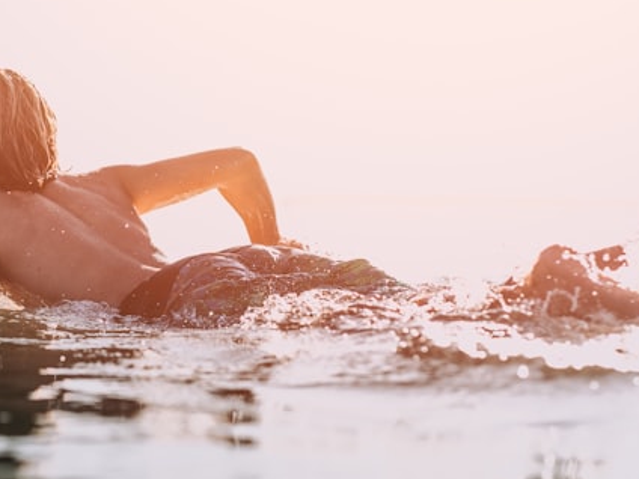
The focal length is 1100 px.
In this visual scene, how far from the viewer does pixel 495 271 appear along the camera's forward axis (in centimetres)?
976

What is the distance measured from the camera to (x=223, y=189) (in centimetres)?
593

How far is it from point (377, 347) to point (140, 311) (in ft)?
4.21

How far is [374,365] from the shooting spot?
3536 millimetres

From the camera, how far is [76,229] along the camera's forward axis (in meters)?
5.00

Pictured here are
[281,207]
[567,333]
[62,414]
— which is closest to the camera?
[62,414]

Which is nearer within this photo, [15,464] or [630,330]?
[15,464]

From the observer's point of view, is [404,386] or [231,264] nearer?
[404,386]

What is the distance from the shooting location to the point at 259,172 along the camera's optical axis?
591 cm

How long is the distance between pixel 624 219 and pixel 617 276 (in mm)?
28852

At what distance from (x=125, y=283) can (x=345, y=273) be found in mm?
979

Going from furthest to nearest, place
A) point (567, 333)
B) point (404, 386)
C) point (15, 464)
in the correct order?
point (567, 333), point (404, 386), point (15, 464)

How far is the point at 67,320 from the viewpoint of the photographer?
465 cm

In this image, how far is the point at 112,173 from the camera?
18.4 feet

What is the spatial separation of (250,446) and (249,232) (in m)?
3.60

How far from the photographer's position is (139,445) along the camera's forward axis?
7.99ft

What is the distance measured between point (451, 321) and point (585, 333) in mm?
490

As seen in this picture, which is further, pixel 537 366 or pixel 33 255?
pixel 33 255

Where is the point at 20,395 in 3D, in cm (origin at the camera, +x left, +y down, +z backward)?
(83, 43, -297)

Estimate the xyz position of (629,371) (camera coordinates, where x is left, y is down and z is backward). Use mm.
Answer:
(-946, 408, -3517)

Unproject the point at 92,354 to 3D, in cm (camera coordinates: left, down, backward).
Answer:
(78, 40, -373)

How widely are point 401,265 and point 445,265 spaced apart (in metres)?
0.41

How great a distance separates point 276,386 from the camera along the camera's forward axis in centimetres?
322
